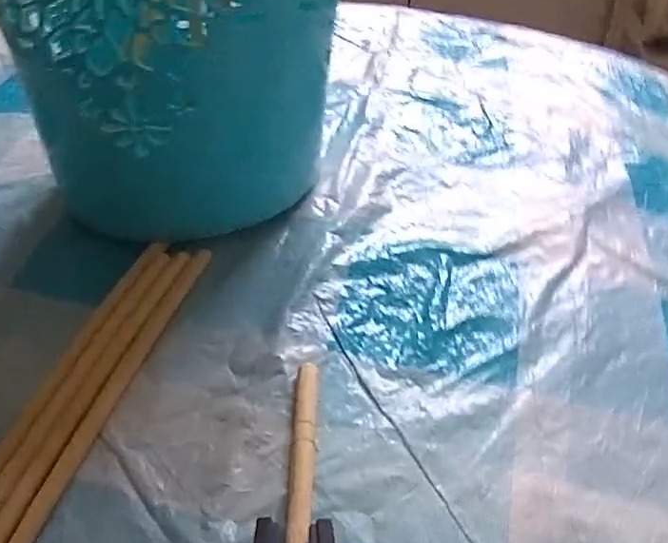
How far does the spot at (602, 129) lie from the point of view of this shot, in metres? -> ~0.286 metres
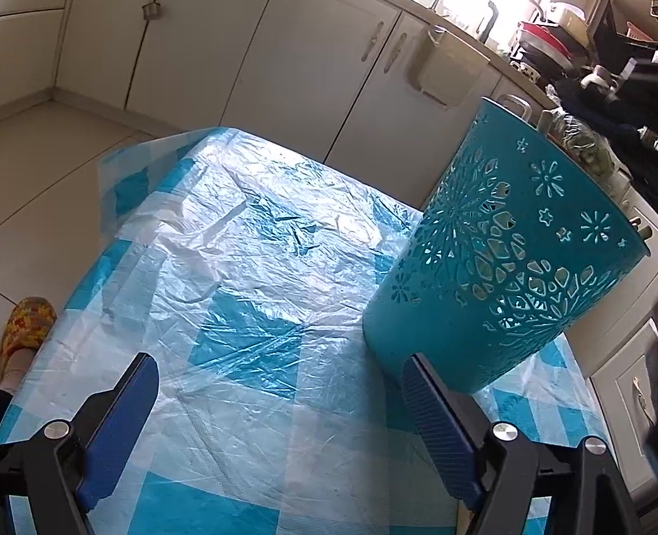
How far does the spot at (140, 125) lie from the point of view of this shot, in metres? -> ~1.057 metres
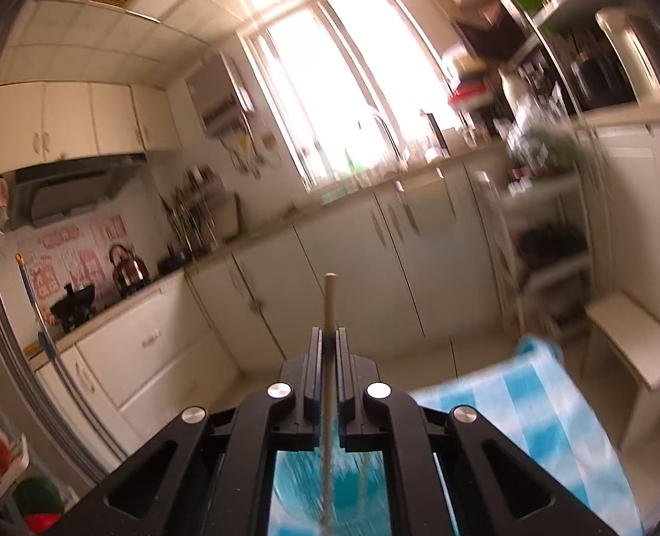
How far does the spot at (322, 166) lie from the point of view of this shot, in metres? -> ~1.641 metres
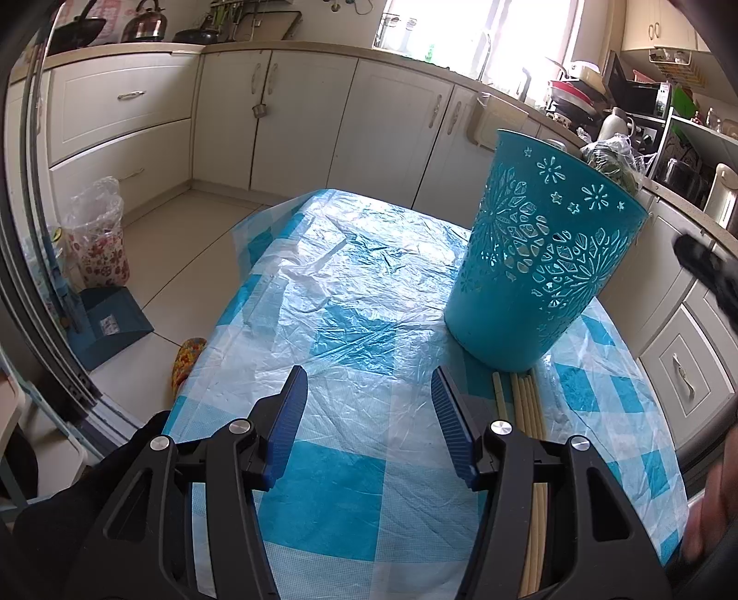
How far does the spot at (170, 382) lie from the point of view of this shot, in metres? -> ~0.513 metres
